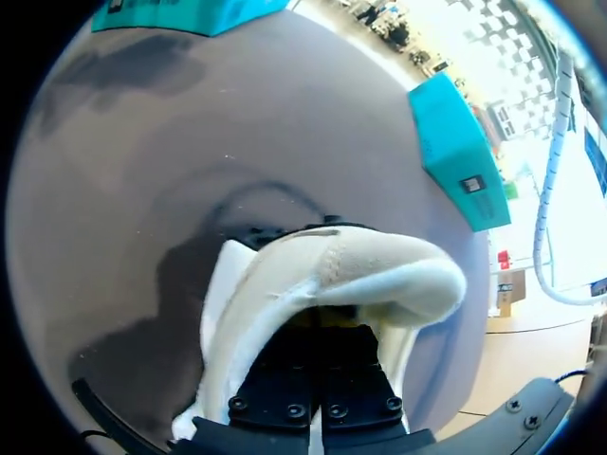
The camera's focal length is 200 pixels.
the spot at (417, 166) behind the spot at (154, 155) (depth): 20.7 cm
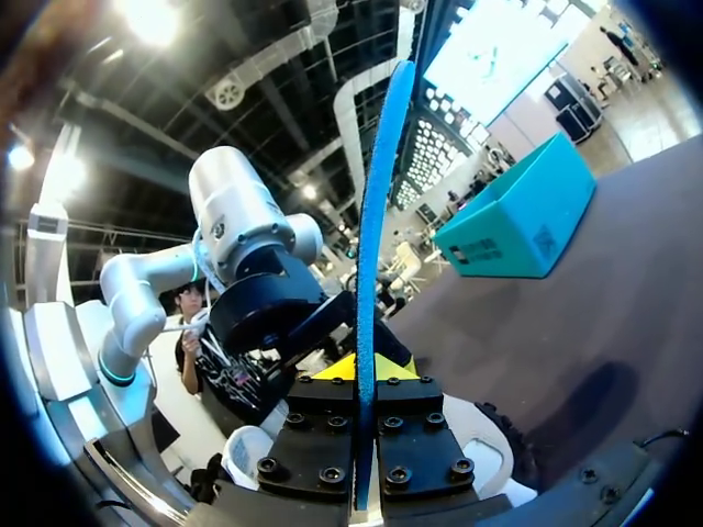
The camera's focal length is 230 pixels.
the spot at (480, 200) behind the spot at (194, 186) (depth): 41.5 cm
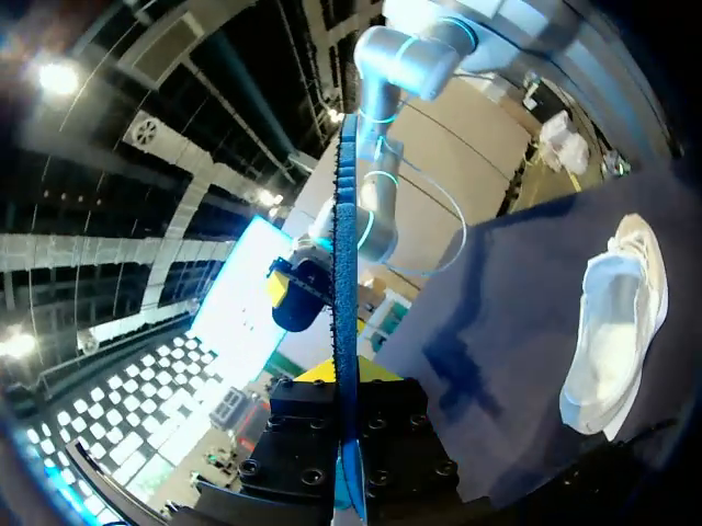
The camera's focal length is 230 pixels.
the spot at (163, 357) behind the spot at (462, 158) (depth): 278.2 cm
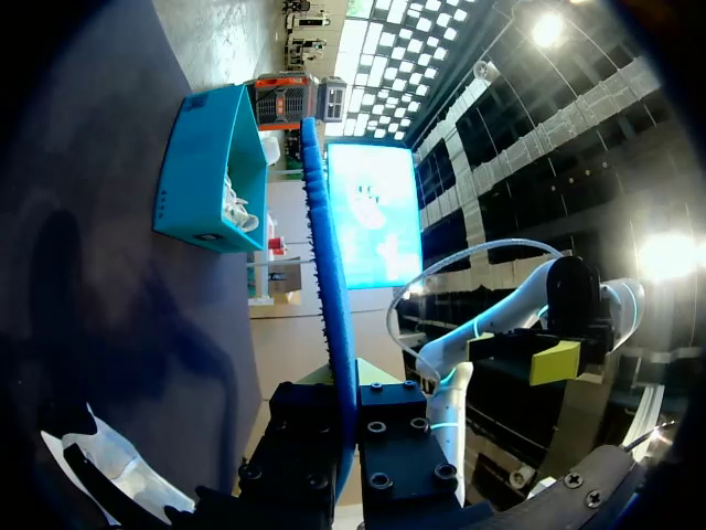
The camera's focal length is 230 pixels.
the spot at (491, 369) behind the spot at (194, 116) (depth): 399.3 cm
